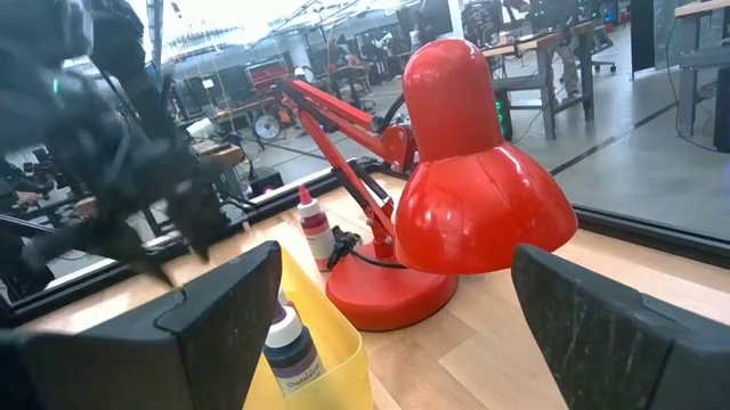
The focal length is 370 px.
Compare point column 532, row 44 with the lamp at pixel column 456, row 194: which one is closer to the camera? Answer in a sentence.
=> Comparing point column 532, row 44 with the lamp at pixel column 456, row 194, the nearer to the camera is the lamp at pixel column 456, row 194.
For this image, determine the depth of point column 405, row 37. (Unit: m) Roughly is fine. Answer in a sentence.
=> The estimated depth of point column 405, row 37 from the camera is 3.92 meters.
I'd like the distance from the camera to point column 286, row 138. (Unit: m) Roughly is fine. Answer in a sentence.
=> Point column 286, row 138 has a depth from the camera of 4.07 meters.
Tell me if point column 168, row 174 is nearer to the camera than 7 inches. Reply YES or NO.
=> NO
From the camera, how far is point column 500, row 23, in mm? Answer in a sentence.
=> Seen from the camera, point column 500, row 23 lies at a depth of 3085 millimeters.
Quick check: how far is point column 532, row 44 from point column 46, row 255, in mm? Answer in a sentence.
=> Measured in 3D, the distance from point column 532, row 44 to point column 46, row 255 is 3030 millimeters.
